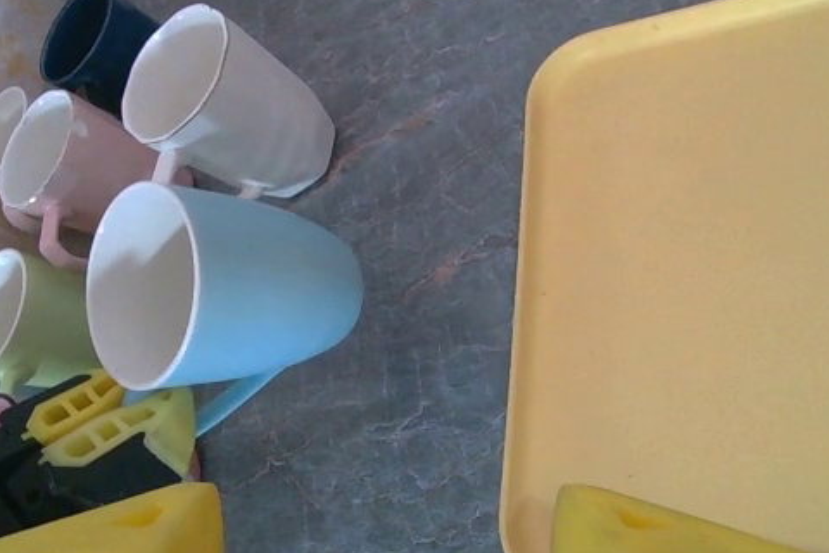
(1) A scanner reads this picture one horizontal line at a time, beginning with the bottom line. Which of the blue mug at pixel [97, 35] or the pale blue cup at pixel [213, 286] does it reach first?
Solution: The pale blue cup.
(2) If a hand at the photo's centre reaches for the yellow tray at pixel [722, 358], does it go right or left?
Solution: Right.
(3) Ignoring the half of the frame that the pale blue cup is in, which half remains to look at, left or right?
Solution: Right.
